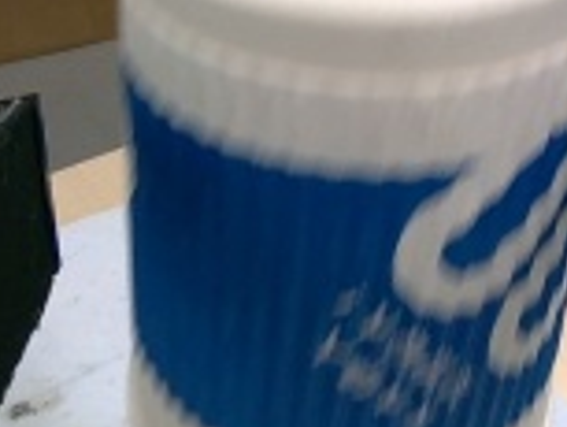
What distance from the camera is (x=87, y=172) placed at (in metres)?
0.664

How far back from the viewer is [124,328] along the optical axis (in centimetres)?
53.3

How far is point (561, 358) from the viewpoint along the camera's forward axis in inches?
20.63

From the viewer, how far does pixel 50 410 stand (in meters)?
0.483

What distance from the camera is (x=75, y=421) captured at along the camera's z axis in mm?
479

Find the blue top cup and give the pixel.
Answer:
(361, 206)

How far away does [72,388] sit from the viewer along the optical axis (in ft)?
1.626
